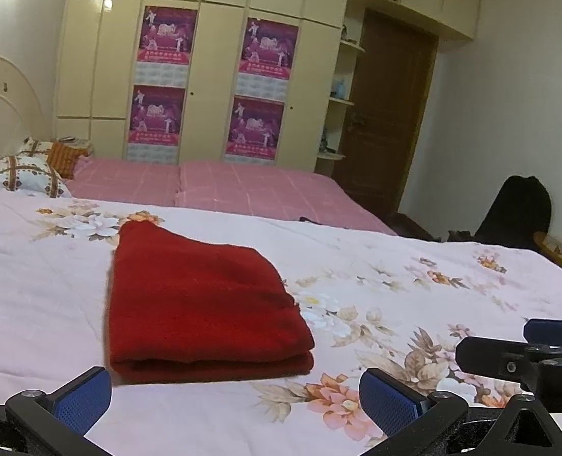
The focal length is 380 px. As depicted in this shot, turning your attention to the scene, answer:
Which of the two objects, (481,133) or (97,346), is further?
(481,133)

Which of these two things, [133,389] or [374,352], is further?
[374,352]

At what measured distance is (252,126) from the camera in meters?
2.826

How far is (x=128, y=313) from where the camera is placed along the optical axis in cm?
36.7

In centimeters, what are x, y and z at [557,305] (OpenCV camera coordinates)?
(68.3, 15.7, 73.9)

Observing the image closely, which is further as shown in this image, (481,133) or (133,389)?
(481,133)

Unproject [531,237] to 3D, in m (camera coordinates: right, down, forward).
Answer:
(1.711, 0.000, 2.201)

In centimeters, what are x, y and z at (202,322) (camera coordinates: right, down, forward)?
(-8.0, 9.7, 37.9)

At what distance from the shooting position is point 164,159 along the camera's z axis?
9.061ft

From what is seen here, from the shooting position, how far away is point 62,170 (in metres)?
1.777

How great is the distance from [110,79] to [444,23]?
2.747 m

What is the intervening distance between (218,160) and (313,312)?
8.134 ft

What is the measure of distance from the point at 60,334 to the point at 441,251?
83.3 centimetres

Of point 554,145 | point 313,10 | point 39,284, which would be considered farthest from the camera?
point 313,10

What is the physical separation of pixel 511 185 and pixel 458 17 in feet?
5.184

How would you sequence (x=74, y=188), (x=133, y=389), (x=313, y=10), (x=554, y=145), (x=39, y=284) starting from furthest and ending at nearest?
(x=313, y=10) → (x=554, y=145) → (x=74, y=188) → (x=39, y=284) → (x=133, y=389)

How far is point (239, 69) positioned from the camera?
2629 millimetres

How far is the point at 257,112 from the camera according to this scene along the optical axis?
9.150ft

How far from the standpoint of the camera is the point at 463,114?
10.055ft

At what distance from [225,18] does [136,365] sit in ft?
8.888

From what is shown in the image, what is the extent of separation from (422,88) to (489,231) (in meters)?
1.633

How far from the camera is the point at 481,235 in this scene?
102.11 inches

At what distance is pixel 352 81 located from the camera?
324.4cm
